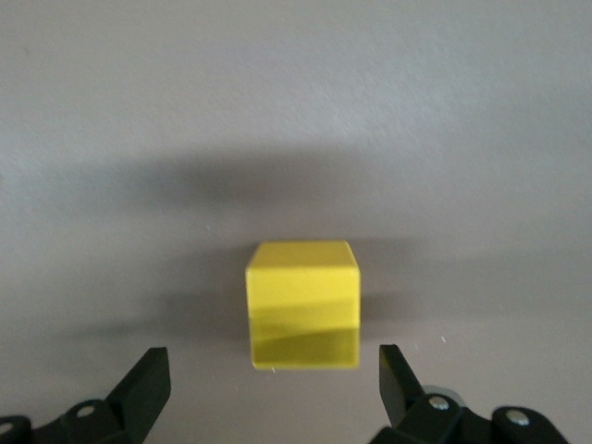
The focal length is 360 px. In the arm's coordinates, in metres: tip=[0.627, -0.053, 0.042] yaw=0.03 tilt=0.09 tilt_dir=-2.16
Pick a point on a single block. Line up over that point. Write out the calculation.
Single block: at (303, 303)
Spot straight below the gripper: (276, 344)
Error right in the image ~ 0.014 m
Error up in the image ~ 0.021 m
Image right, in the arm's axes = (cos(yaw), sin(yaw)) = (cos(0.03), sin(0.03)) = (1.000, 0.030)
Image up, in the arm's axes = (-sin(yaw), cos(yaw)) = (-0.030, 1.000)
Move = error right * image right + error up * image up = 0.014 * (1.000, 0.030) + 0.021 * (-0.030, 1.000) = (0.013, 0.021) m
Goal = tip + move = (0.627, -0.053) + (0.013, 0.021) = (0.640, -0.032) m
Length of the move = sqrt(0.013**2 + 0.021**2) = 0.025 m
Already lined up (within 0.02 m)? 0.025 >= 0.02, so no
